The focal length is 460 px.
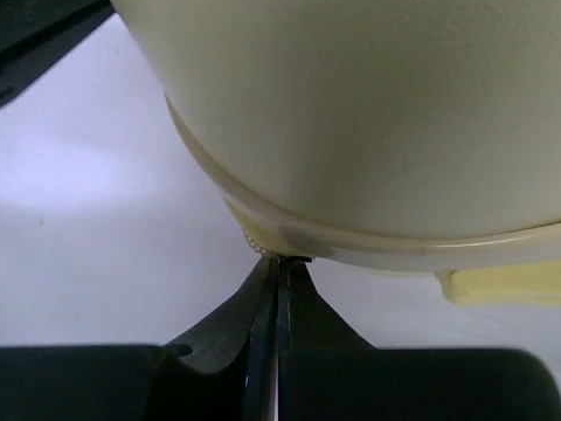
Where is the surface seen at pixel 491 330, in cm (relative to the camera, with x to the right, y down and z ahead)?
(9.9, 5.6, 21.2)

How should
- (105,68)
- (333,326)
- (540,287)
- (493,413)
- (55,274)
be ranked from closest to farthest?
(493,413)
(333,326)
(540,287)
(55,274)
(105,68)

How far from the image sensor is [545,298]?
0.682 feet

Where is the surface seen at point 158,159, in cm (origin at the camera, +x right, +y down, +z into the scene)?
(-7.3, -3.1, 27.9)

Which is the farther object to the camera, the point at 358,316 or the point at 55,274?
the point at 55,274

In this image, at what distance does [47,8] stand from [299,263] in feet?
0.317

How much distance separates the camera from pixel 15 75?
138 millimetres

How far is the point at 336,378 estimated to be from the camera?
0.105 ft

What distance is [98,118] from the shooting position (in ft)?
0.980

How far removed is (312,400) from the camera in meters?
0.031

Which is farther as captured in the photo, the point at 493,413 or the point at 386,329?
the point at 386,329

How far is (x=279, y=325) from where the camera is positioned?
0.299 feet

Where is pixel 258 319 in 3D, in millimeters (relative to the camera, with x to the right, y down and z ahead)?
(-4, 22, 92)

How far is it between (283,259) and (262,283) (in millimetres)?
24

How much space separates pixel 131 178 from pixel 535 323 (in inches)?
9.06

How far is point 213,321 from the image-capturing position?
0.304 ft

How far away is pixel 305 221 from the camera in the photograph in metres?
0.122

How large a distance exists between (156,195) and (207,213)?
0.035 meters

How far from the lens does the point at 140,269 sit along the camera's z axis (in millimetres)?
258

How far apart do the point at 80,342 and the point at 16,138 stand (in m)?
0.146

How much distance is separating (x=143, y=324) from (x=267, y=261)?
0.454ft

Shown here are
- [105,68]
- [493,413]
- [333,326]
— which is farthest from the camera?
[105,68]
